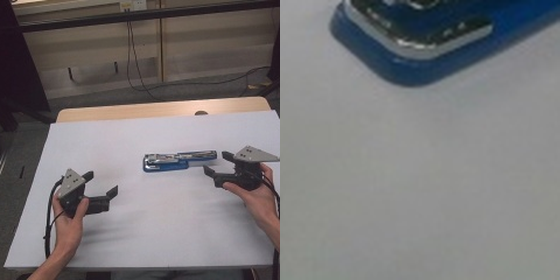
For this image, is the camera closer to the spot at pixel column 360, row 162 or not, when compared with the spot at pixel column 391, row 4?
Yes.
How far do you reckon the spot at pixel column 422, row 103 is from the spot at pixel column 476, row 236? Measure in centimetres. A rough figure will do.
Approx. 6 cm.
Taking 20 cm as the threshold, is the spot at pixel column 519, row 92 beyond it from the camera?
Yes.
